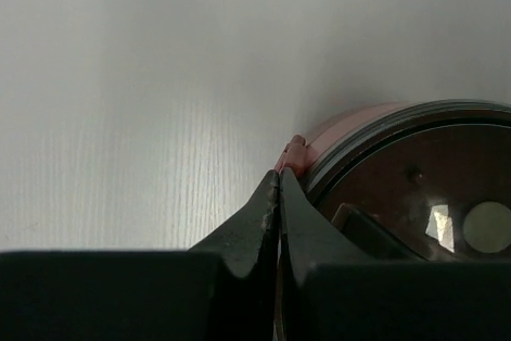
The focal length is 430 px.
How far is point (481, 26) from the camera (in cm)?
31.9
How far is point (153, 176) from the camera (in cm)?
32.9
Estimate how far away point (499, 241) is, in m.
0.171
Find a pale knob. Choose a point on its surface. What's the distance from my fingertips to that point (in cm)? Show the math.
Where the fingertips would meet: at (275, 178), depth ≈ 14.9 cm
Pale knob: at (490, 227), depth ≈ 17.0 cm
Ahead = object depth - fingertip depth = 17.0 - 14.9 = 2.1 cm
Right of the fingertips ≈ 8.6 cm
Down from the fingertips ≈ 2.2 cm
Distance = sqrt(ahead^2 + right^2 + down^2) = sqrt(2.1^2 + 8.6^2 + 2.2^2) = 9.1 cm
